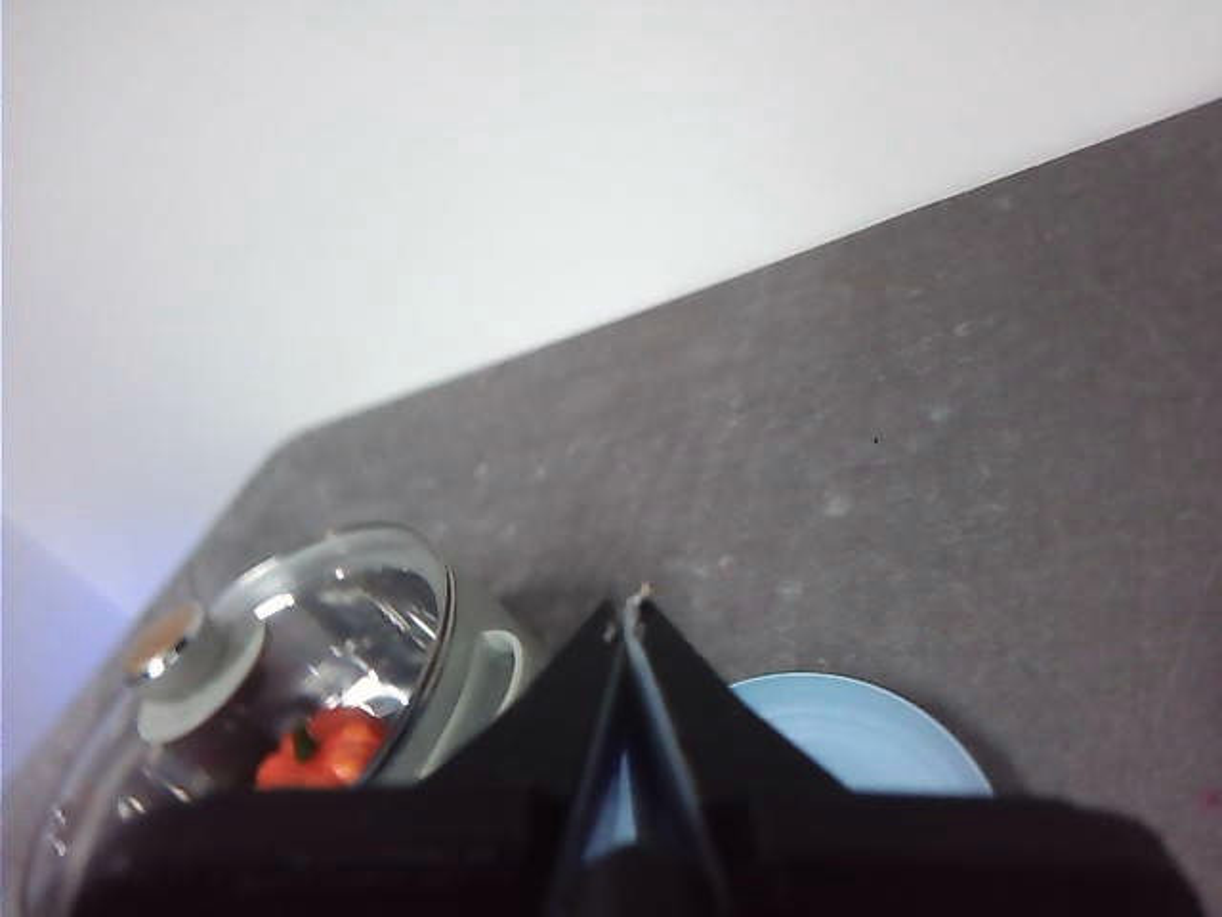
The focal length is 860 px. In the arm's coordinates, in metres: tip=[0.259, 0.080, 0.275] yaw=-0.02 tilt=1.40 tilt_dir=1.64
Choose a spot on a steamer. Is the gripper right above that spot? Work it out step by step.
Steamer: at (487, 677)
Spot straight below the gripper: below the picture
Gap right in the picture ≈ -0.141 m
Gap up in the picture ≈ 0.174 m
Picture right, in the arm's axes = (cos(yaw), sin(yaw)) = (cos(-0.02), sin(-0.02)) = (1.000, -0.020)
Picture up, in the arm's axes = (-sin(yaw), cos(yaw)) = (0.020, 1.000)
Move = gap right × picture right + gap up × picture up = -0.141 × (1.000, -0.020) + 0.174 × (0.020, 1.000) = (-0.138, 0.177) m
Target = tip + move = (0.259, 0.080) + (-0.138, 0.177) = (0.121, 0.257) m
Length of the move = √((-0.138)² + 0.177²) = 0.224 m
Lined up (within 0.02 m)? 0.224 ≥ 0.02, so no
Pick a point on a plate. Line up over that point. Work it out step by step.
Plate: at (860, 734)
Spot straight below the gripper: below the picture
Gap right in the picture ≈ -0.001 m
Gap up in the picture ≈ 0.163 m
Picture right, in the arm's axes = (cos(yaw), sin(yaw)) = (cos(-0.02), sin(-0.02)) = (1.000, -0.020)
Picture up, in the arm's axes = (-sin(yaw), cos(yaw)) = (0.020, 1.000)
Move = gap right × picture right + gap up × picture up = -0.001 × (1.000, -0.020) + 0.163 × (0.020, 1.000) = (0.002, 0.163) m
Target = tip + move = (0.259, 0.080) + (0.002, 0.163) = (0.261, 0.243) m
Length of the move = √(0.002² + 0.163²) = 0.163 m
Lined up before the move (within 0.02 m)? 0.163 ≥ 0.02, so no
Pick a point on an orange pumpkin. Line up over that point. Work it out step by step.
Orange pumpkin: at (327, 751)
Spot straight below the gripper: below the picture
Gap right in the picture ≈ -0.237 m
Gap up in the picture ≈ 0.176 m
Picture right, in the arm's axes = (cos(yaw), sin(yaw)) = (cos(-0.02), sin(-0.02)) = (1.000, -0.020)
Picture up, in the arm's axes = (-sin(yaw), cos(yaw)) = (0.020, 1.000)
Move = gap right × picture right + gap up × picture up = -0.237 × (1.000, -0.020) + 0.176 × (0.020, 1.000) = (-0.233, 0.181) m
Target = tip + move = (0.259, 0.080) + (-0.233, 0.181) = (0.026, 0.261) m
Length of the move = √((-0.233)² + 0.181²) = 0.295 m
Lined up before the move (within 0.02 m)? 0.295 ≥ 0.02, so no
